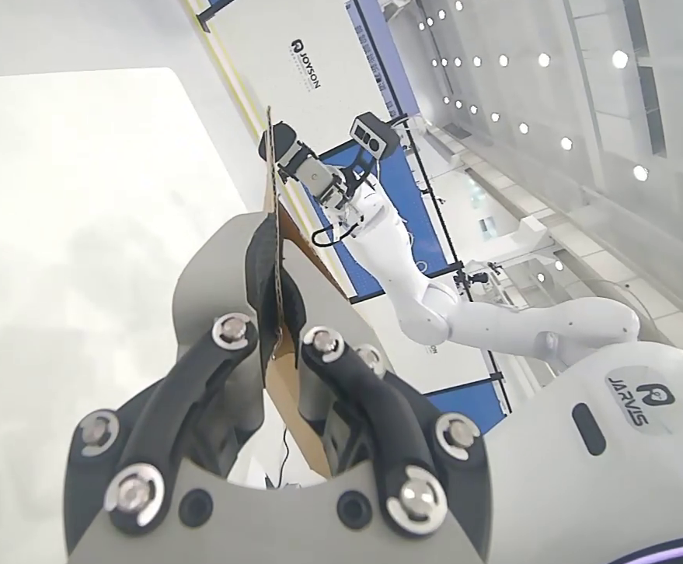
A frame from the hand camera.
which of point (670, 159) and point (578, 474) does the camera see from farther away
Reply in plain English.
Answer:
Farther: point (670, 159)
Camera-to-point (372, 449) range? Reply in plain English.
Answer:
Around 72 mm.
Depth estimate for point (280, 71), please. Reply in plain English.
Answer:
Maybe 2856 mm.
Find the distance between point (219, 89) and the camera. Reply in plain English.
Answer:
Roughly 2589 mm.
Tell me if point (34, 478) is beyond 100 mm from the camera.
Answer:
yes
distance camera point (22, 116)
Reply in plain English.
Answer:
325 mm or so.
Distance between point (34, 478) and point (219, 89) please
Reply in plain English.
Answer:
I'd say 2914 mm.
